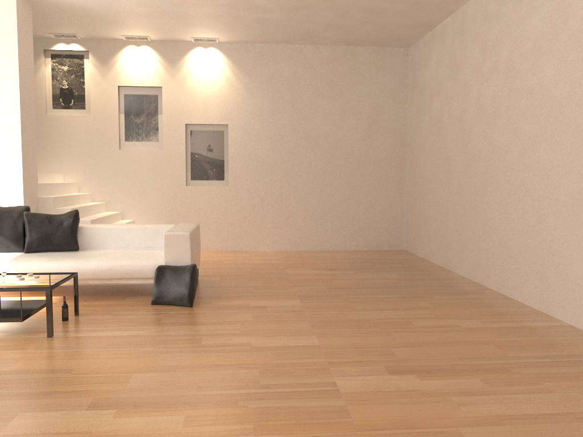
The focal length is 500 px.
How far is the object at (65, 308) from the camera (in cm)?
476.3
